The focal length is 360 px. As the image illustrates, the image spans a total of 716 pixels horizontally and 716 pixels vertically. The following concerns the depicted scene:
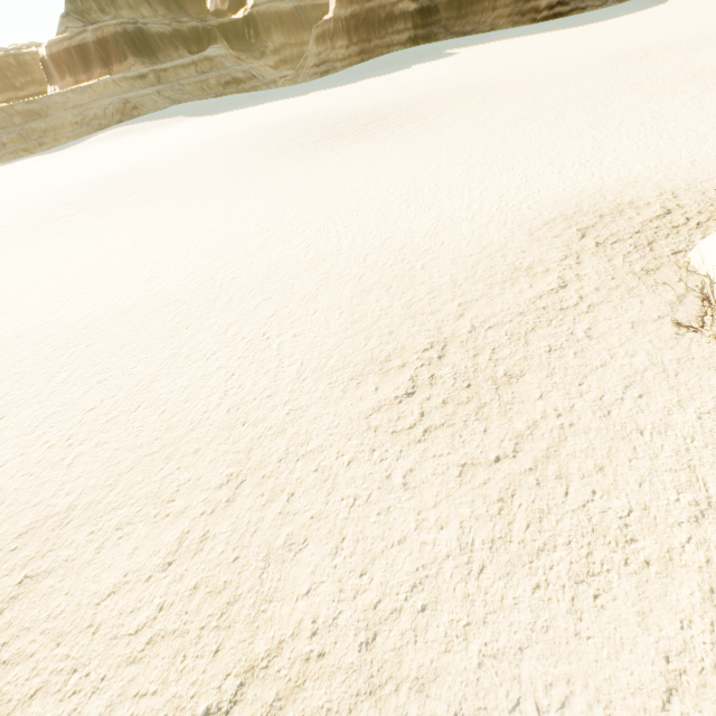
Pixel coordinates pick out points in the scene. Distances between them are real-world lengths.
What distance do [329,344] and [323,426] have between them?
6.27 ft

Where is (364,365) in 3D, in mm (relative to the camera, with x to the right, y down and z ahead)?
(103, 122, 5992)

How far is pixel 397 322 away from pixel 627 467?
3998 millimetres

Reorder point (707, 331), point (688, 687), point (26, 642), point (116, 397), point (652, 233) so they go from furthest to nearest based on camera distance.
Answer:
point (652, 233) → point (116, 397) → point (707, 331) → point (26, 642) → point (688, 687)

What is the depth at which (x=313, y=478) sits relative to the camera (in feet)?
15.0

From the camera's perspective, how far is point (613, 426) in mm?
4309

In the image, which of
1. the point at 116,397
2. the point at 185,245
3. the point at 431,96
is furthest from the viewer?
the point at 431,96

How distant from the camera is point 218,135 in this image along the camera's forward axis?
34.9 m

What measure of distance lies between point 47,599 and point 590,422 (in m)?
6.69

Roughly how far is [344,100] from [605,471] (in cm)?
4362

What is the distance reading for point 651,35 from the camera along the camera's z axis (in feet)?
94.7

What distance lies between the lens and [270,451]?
5.03 meters

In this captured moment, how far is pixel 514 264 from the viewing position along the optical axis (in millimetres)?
7418

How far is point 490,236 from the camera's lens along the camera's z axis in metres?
8.53

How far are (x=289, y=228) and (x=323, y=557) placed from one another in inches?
402

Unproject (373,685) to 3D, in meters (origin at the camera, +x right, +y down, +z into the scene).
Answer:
(0.13, 2.74, 3.00)

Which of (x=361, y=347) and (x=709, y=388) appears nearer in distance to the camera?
(x=709, y=388)

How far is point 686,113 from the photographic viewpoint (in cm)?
1253

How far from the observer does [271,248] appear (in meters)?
10.6

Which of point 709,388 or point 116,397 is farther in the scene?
point 116,397

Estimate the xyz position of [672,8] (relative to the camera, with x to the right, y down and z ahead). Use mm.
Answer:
(37304, -41412, 42406)

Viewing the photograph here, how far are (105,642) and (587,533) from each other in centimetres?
496

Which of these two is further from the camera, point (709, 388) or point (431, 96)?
point (431, 96)
